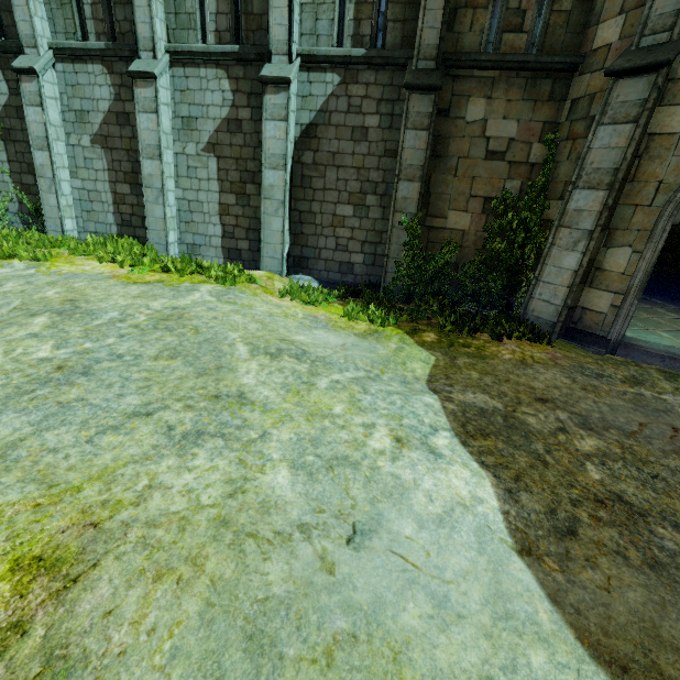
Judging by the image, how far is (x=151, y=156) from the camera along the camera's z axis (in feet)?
33.1

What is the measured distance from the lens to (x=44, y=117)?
1038 centimetres

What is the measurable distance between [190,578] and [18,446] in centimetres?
219

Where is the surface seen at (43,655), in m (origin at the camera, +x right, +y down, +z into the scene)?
(-1.53, 1.63, 1.83)

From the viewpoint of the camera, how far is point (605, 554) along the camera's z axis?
2.95m

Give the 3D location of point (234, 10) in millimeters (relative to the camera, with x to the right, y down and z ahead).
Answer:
(-2690, -8450, 9123)

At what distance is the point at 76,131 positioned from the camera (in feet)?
35.7

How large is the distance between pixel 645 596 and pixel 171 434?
13.6 feet

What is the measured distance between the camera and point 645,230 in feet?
23.1

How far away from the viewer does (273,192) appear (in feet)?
31.7

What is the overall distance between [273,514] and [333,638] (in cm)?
91

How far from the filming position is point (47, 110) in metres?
10.4

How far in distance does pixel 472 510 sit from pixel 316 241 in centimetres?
865

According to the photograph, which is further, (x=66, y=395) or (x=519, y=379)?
(x=519, y=379)

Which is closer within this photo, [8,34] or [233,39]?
[233,39]

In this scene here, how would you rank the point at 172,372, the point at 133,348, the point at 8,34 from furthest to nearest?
the point at 8,34
the point at 133,348
the point at 172,372

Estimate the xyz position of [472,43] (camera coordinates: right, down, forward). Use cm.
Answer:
(313, -698, 829)

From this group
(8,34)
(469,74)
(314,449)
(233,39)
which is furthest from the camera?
(8,34)

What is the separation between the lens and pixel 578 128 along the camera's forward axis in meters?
7.94

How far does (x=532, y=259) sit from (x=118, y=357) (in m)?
9.15

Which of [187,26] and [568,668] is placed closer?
[568,668]

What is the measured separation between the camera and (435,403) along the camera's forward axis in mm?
4763

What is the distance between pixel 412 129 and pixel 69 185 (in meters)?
10.8
